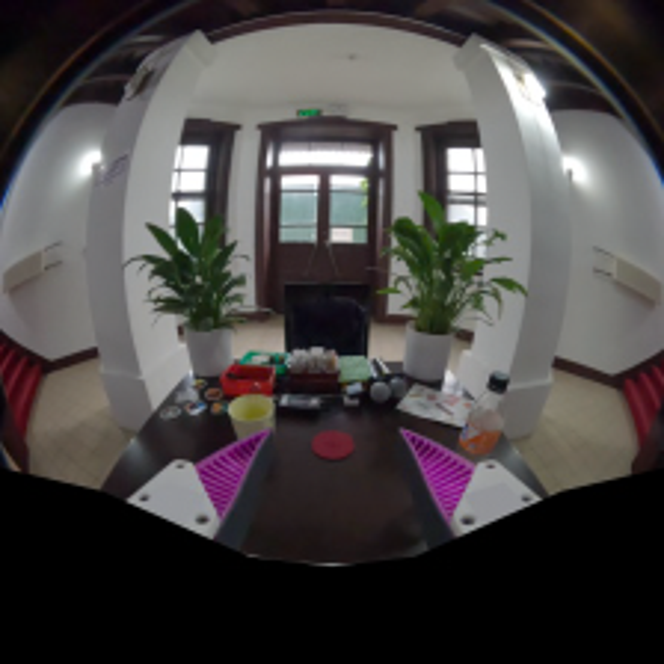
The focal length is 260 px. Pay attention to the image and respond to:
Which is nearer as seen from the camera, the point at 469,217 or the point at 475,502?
the point at 475,502

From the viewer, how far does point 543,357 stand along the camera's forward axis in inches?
44.68

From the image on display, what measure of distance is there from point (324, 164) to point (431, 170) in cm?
154.7

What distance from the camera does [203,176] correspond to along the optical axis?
2.84 meters

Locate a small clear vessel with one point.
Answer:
(484, 440)

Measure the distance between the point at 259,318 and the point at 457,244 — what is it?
11.279 ft

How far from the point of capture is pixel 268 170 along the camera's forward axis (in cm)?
308.5

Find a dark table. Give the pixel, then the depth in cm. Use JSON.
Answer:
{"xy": [327, 511], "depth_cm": 34.7}

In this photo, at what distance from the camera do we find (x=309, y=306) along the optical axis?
1.22m

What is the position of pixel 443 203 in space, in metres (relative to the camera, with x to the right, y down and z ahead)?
(1.541, -1.796, 3.095)

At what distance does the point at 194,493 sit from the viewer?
0.220 feet

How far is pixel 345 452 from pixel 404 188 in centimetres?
349.4

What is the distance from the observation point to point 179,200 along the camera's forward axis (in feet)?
8.72

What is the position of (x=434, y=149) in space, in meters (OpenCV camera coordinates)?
(1.399, -2.515, 2.729)

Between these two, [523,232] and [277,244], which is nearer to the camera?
[523,232]

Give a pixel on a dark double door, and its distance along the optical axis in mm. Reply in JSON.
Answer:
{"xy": [327, 223], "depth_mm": 3566}

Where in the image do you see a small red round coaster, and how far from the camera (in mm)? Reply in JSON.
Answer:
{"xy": [333, 446], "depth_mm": 503}

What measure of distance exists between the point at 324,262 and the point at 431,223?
165.0 cm

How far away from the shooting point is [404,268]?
11.835ft

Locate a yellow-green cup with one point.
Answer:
(253,416)

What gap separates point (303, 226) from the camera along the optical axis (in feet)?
11.73

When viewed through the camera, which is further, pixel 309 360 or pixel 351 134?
pixel 351 134
